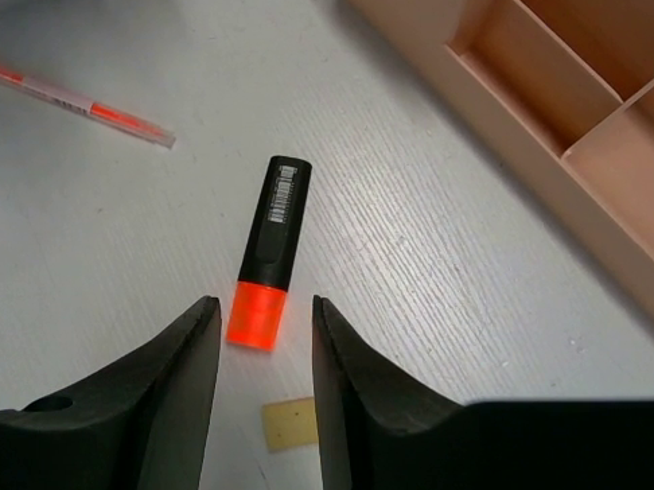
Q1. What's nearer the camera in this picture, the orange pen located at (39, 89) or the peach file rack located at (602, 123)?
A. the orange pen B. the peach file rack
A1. B

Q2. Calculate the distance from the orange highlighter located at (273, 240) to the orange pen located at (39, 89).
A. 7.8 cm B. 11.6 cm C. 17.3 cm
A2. C

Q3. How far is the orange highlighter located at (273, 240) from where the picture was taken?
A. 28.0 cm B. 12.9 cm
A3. A

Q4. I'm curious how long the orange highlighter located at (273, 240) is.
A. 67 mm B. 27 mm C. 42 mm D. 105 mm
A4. D

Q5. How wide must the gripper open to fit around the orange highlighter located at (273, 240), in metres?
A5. 0.026 m

